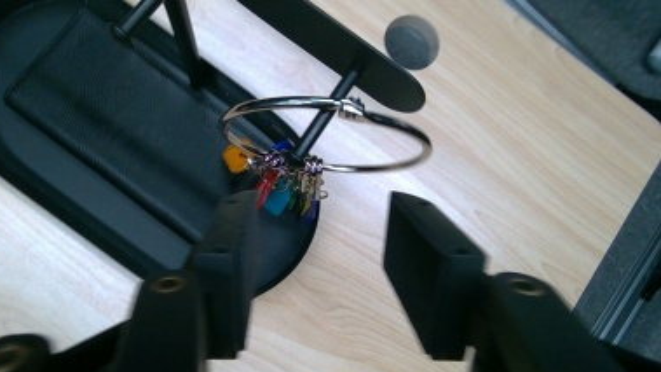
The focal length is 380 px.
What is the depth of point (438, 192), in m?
0.325
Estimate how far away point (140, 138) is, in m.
0.300
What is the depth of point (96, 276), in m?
0.291
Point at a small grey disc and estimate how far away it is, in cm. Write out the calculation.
Position in the image: (410, 41)
Opposite edges: (384, 41), (438, 41)
Apparent size = 438 - 384 = 54 px
Actual size ≈ 4.9 cm
Depth = focal length · actual size / apparent size = 380 · 4.9 / 54 = 34.5 cm
